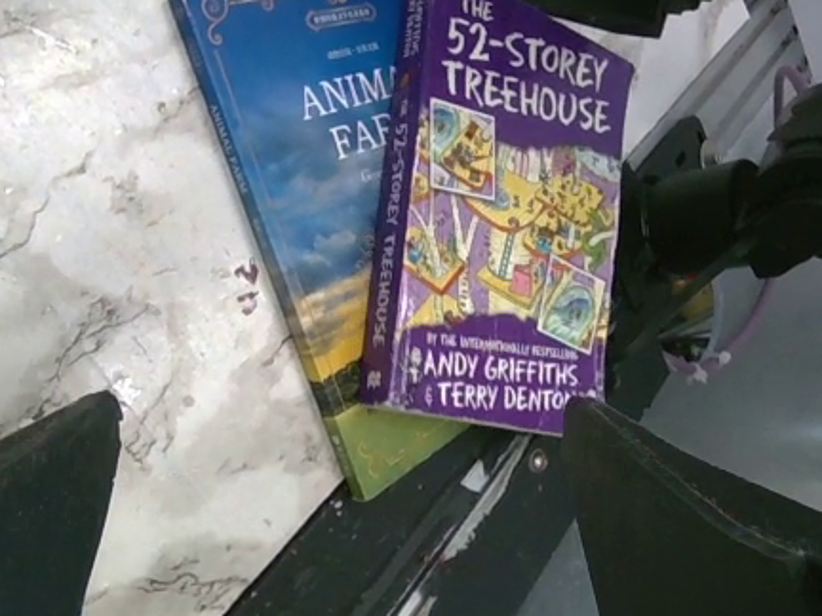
In the pointing direction, the distance still to close between the jaws and the purple Treehouse book at (510,215) is 172 mm.
Measured sideways from the fingers, the position of the purple Treehouse book at (510,215) is 69 mm to the right.
Horizontally, the dark metal rail at (387,615) is offset from the gripper to the right.
Along the tool axis, the dark metal rail at (387,615) sits beyond the tool tip by 26 mm.
